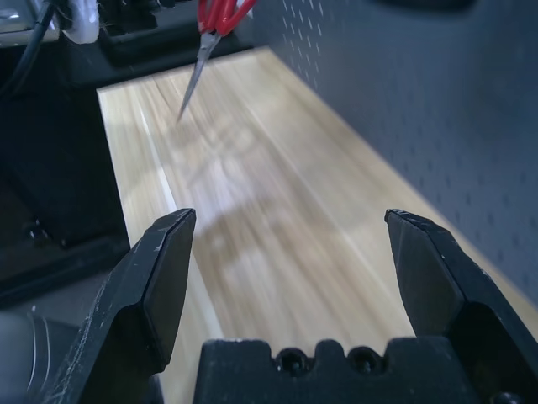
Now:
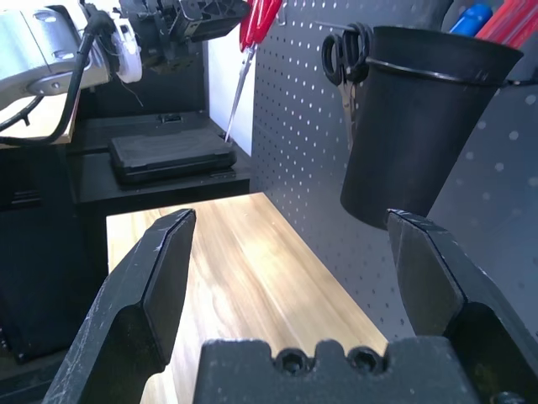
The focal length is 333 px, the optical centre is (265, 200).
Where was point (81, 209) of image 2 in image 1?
[78, 95]
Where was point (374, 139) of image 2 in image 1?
out of view
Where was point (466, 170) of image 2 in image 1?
out of view
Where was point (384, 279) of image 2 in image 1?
[412, 122]
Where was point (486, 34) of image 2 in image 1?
out of view
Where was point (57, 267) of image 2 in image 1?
[70, 159]
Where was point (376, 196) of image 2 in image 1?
out of view
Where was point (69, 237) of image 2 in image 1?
[73, 127]
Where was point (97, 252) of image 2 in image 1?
[106, 141]
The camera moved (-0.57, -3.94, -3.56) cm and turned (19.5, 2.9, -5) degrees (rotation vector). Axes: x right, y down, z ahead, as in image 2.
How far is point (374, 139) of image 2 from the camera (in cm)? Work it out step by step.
Match in image 1: out of view, so can't triangulate
Depth by eye ≈ 20.4 cm
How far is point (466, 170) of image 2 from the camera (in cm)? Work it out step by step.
Match in image 1: out of view, so can't triangulate
Depth by eye ≈ 25.7 cm
